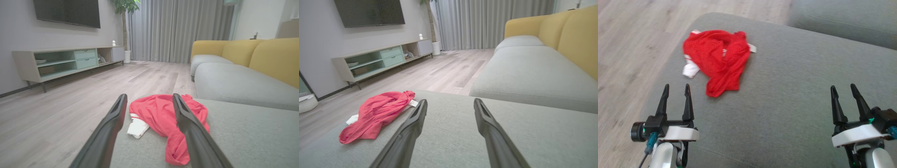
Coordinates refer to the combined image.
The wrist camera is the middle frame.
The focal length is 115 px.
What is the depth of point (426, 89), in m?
1.420
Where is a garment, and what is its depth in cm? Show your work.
Pixel: (376, 114)
Edge pixels: (346, 143), (398, 91)
Span in pixels = sqrt((398 - 346)^2 + (143 - 91)^2) = 74 px
Real span ≈ 23.3 cm
Distance from the camera = focal length * real span / span in pixels = 115 * 23.3 / 74 = 36.2 cm
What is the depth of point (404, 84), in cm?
170.3
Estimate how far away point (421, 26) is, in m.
3.106
